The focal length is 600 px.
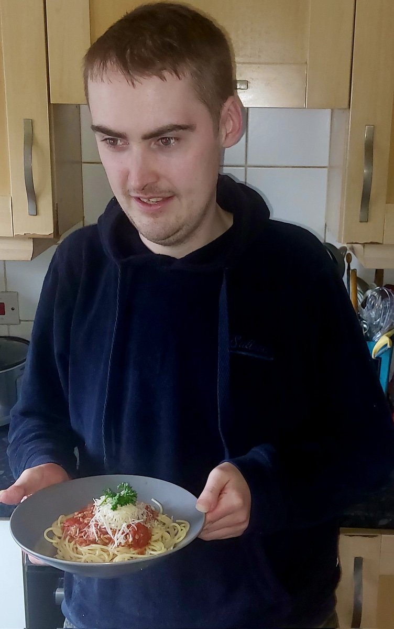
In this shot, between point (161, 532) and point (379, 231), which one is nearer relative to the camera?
point (161, 532)

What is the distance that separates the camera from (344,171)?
1.24 metres

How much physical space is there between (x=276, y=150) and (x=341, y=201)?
36 cm

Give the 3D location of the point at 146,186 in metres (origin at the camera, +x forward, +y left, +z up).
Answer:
(0.83, 0.07, 0.18)

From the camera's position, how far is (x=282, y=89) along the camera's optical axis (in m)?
1.17

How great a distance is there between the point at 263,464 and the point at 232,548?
0.16 metres

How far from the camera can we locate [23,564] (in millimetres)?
1254

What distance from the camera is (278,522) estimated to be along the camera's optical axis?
0.87 metres

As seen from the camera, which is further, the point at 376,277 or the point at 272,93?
the point at 376,277

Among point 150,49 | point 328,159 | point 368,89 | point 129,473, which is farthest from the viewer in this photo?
point 328,159

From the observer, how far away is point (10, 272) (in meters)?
1.67

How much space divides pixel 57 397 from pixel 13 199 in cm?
48

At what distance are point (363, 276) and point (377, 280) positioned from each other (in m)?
0.04

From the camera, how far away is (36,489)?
873 millimetres

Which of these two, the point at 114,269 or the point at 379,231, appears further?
the point at 379,231

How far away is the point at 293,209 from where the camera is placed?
1.59 meters

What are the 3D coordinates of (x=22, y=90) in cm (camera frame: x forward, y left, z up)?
(120, 35, 45)

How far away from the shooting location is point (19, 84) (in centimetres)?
120

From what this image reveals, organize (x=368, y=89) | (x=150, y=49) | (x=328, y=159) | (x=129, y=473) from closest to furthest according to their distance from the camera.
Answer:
1. (x=150, y=49)
2. (x=129, y=473)
3. (x=368, y=89)
4. (x=328, y=159)

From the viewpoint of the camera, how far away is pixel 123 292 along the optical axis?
37.2 inches

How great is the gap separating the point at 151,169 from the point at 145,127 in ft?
0.18

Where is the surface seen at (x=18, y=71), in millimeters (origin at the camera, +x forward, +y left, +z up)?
(1192, 355, 483)

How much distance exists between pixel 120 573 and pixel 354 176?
0.87m
